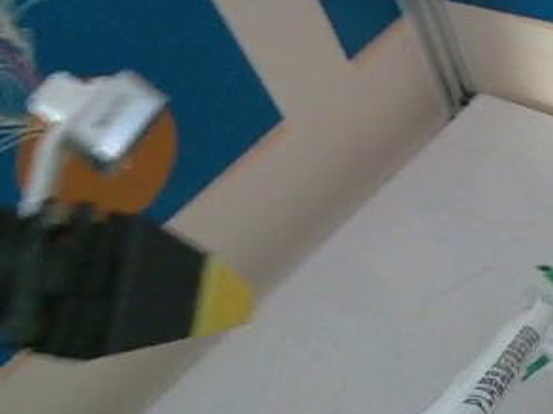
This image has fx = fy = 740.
which is deeper the spot at (497, 142) or the spot at (497, 318)

the spot at (497, 142)

From where this photo was taken, how far away is the spot at (192, 79)? Roughly is fine. Say it as you would aloud.

thirty-one inches

The spot at (497, 142) from the spot at (388, 307), distance? Roughly is fine. Say it as you would aloud.

ten inches

